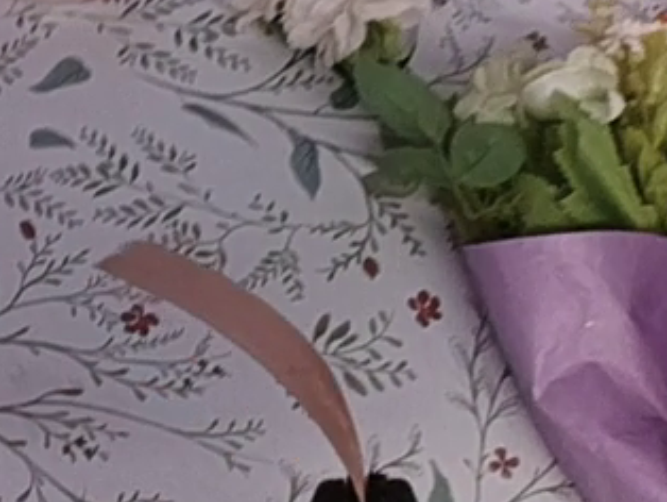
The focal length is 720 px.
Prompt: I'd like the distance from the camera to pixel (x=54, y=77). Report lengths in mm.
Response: About 335 mm.

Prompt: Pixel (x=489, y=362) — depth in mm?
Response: Its depth is about 327 mm.

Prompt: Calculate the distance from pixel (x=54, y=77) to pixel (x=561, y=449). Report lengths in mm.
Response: Somewhere around 294 mm.

